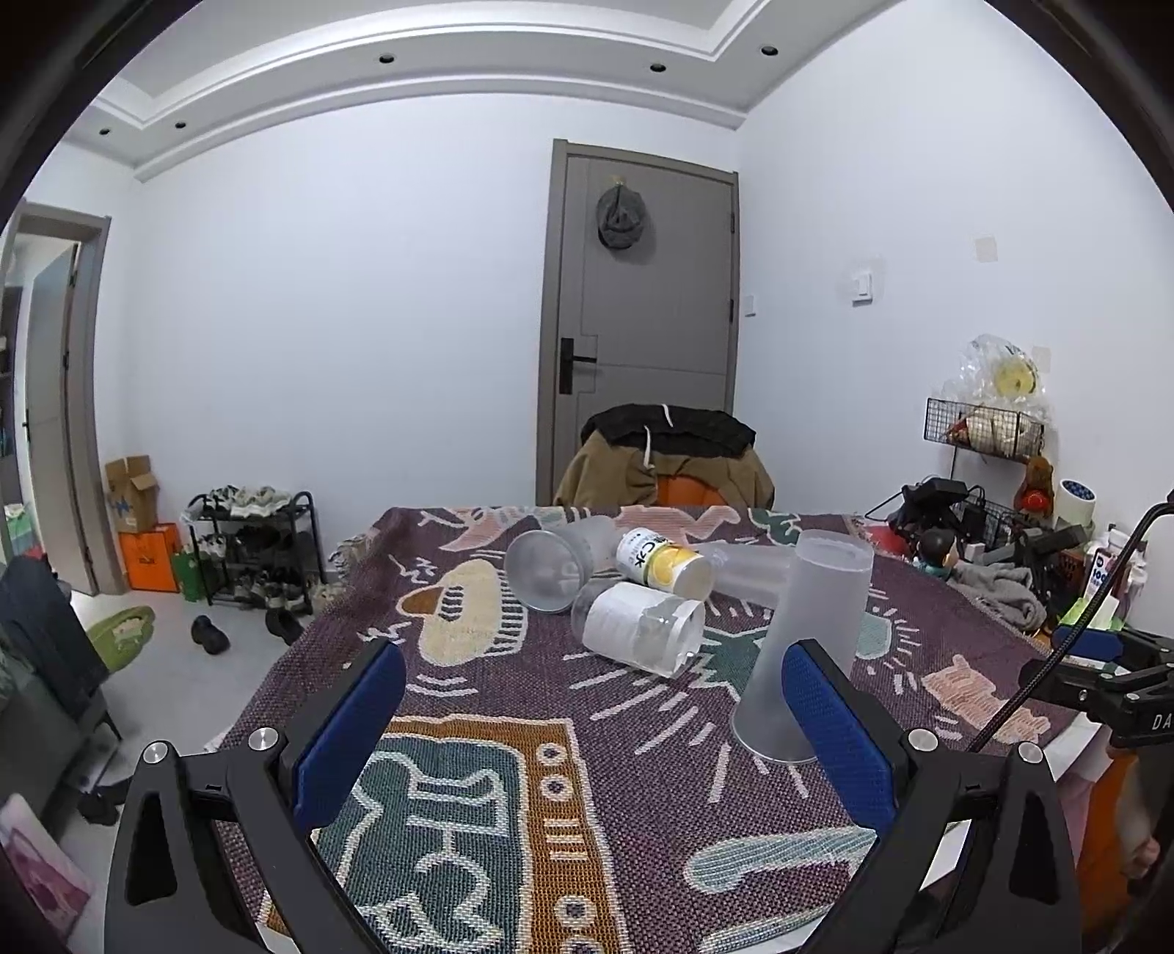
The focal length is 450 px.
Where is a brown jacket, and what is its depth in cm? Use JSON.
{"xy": [605, 475], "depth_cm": 123.3}
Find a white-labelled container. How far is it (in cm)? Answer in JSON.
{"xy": [642, 627], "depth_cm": 34.4}
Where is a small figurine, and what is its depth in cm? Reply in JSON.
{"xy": [939, 544], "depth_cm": 50.4}
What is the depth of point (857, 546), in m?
0.25
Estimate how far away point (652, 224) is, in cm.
167.6
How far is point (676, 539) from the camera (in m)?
0.67
